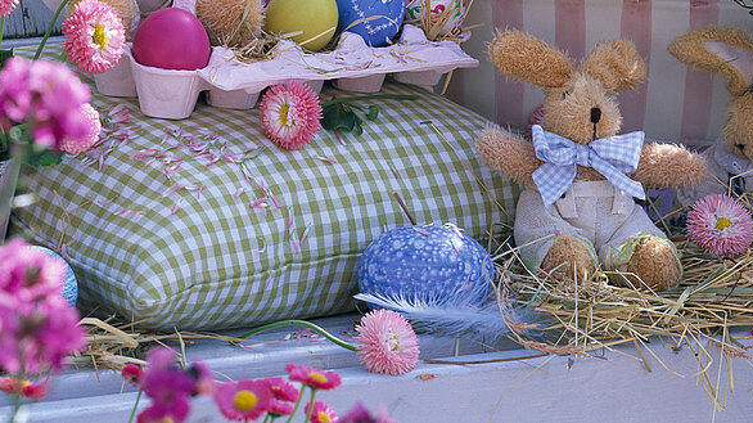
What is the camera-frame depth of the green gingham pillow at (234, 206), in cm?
201.9
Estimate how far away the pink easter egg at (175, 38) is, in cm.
205.4
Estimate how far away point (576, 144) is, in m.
2.057
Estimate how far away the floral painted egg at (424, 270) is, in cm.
200.2
